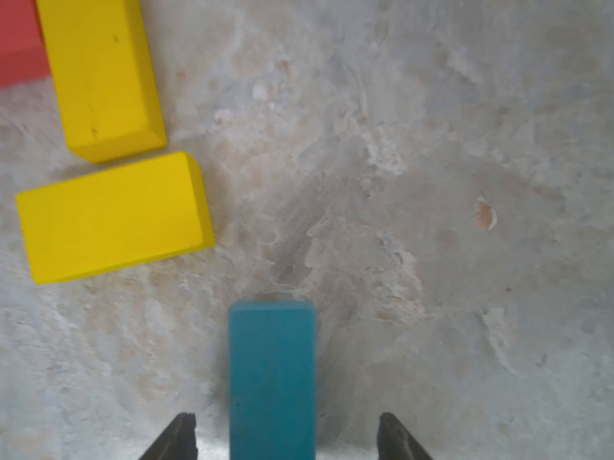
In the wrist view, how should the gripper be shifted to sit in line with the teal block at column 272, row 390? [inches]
0.2 inches to the left, then 0.4 inches up
